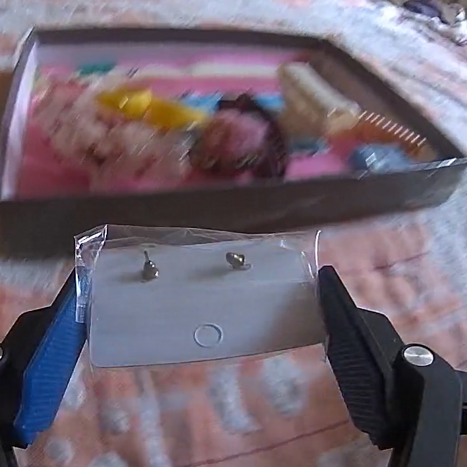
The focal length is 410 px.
The side of the image the white earring card must move toward to reach the shallow dark grey tray at x=38, y=227 is the left.
Looking at the image, the shallow dark grey tray at x=38, y=227 is positioned relative to the white earring card in this vertical direction: up.
toward the shallow dark grey tray at x=38, y=227, the camera-relative depth direction for the white earring card: farther
